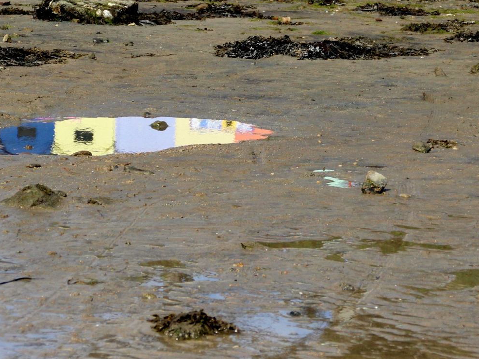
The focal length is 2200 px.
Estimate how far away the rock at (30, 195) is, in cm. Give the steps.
Endpoints: (3, 200), (66, 196)
Actual size ~ 29.1 cm
Apparent size = sqrt((66 - 3)**2 + (200 - 196)**2) = 63 px
Depth = focal length * actual size / apparent size = 2200 * 29.1 / 63 = 1016.2 cm
